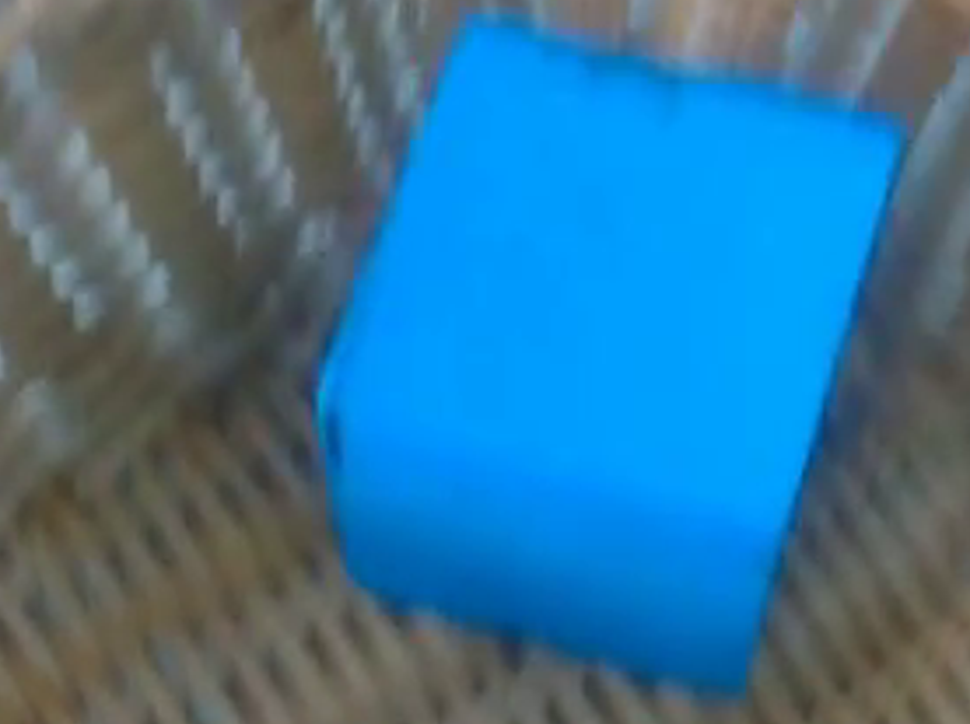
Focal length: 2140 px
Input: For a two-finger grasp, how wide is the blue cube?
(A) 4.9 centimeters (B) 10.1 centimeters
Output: (A)
